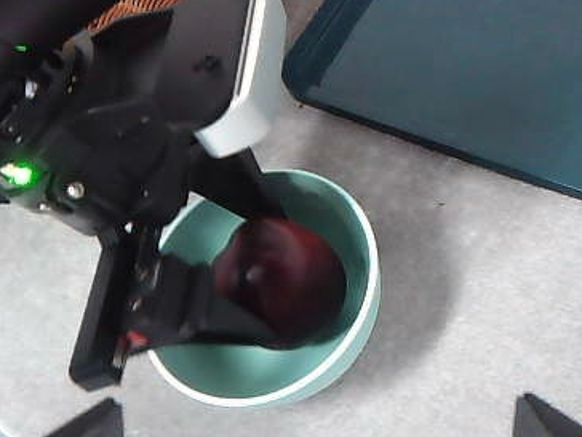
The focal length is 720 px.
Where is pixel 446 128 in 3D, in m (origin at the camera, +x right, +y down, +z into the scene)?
(0.086, -0.049, 0.396)

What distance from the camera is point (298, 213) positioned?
358mm

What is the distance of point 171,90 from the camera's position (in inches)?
9.25

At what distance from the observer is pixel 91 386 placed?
0.263 metres

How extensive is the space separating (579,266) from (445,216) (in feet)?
0.235

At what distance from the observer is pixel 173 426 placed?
1.235ft

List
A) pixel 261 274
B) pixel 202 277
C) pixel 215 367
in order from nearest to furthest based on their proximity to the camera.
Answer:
pixel 202 277
pixel 261 274
pixel 215 367

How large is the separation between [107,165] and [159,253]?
0.139 feet

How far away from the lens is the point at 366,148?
415 millimetres

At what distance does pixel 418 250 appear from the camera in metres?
0.372

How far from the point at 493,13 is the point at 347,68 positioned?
0.296 ft

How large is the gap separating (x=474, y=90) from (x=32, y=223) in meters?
0.296

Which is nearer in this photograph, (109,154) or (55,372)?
(109,154)

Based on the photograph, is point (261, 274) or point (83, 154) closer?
point (83, 154)

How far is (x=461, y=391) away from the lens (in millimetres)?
329

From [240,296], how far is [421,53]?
0.665 ft

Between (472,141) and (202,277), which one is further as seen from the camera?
(472,141)

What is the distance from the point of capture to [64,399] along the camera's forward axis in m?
0.411

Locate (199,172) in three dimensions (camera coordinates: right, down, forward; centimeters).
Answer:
(-3.9, -2.0, 30.8)

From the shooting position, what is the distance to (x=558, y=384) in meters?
0.315

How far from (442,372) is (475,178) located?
4.19 inches

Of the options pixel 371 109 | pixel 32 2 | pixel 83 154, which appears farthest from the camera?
pixel 371 109

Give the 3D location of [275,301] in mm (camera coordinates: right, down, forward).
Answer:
(-6, 36, 307)
